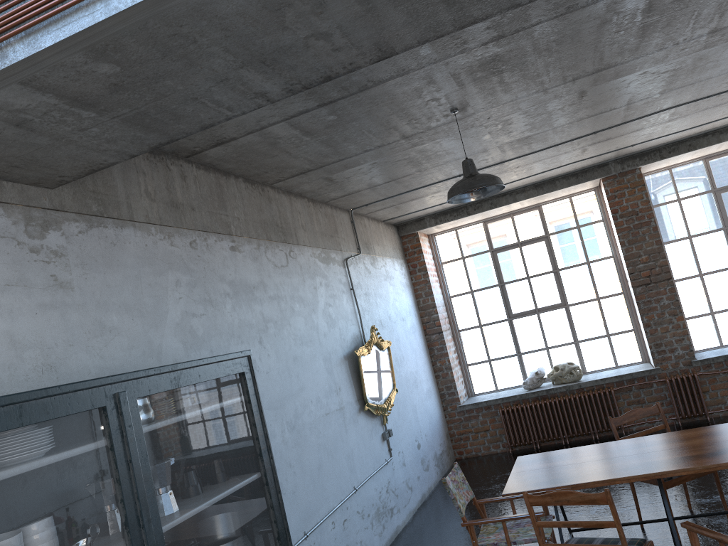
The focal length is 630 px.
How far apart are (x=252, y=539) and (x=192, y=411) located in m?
0.83

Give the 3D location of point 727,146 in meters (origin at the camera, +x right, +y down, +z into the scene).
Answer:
(5.34, -1.85, 9.26)

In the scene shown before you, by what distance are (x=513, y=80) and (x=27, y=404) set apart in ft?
13.4

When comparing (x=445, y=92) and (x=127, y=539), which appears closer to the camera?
(x=127, y=539)

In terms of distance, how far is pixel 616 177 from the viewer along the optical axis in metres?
9.34

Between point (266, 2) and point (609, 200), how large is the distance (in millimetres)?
8177

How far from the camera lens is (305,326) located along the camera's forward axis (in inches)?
244

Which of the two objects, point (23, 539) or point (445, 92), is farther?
point (445, 92)

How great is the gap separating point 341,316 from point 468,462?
3959 millimetres

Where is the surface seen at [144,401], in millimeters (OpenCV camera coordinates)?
(-1049, 614, 3014)

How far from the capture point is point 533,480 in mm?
4644

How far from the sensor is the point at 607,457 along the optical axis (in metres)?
4.79

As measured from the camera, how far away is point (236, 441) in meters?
3.63

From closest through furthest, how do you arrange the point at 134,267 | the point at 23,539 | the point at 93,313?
the point at 23,539
the point at 93,313
the point at 134,267

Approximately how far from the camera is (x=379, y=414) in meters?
7.25

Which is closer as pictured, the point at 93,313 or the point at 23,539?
the point at 23,539

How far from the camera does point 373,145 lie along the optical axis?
578cm

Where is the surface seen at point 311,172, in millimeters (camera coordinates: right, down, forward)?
(-512, -986, 6178)

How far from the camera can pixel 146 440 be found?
2961 mm

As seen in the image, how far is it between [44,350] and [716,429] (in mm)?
4724

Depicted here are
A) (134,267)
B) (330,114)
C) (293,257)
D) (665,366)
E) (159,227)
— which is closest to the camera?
(134,267)

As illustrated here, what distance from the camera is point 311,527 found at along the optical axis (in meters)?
5.30

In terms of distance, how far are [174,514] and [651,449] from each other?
3.51 m
